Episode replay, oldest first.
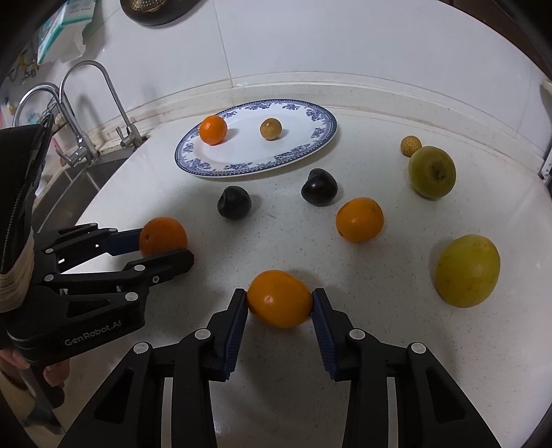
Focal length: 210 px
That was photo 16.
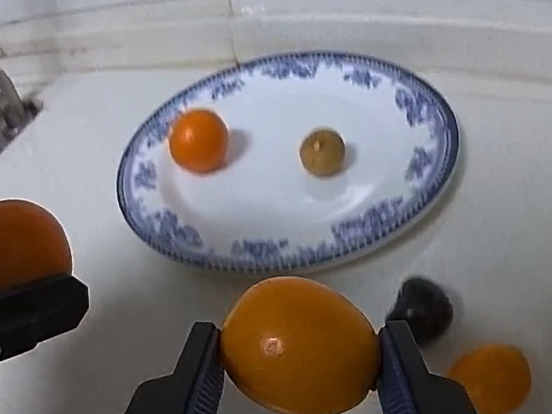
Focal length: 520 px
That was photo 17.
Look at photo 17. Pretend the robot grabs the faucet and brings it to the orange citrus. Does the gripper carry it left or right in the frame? Right
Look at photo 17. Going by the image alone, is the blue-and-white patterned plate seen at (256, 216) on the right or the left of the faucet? Right
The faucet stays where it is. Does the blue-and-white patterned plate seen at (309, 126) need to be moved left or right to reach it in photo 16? Left
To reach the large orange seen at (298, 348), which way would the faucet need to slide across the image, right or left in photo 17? Right
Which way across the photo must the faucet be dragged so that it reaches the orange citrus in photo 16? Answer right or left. Right
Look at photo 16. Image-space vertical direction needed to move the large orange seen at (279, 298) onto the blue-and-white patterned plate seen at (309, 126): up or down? Up
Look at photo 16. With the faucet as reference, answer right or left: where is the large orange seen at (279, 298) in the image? Right
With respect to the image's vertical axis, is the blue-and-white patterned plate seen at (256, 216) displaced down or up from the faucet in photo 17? Down
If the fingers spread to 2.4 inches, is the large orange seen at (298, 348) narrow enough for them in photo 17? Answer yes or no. Yes
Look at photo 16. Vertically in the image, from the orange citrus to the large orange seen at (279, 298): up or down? Down
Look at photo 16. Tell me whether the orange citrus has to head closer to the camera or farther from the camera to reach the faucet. Farther
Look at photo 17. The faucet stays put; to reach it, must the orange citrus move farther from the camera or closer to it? Farther
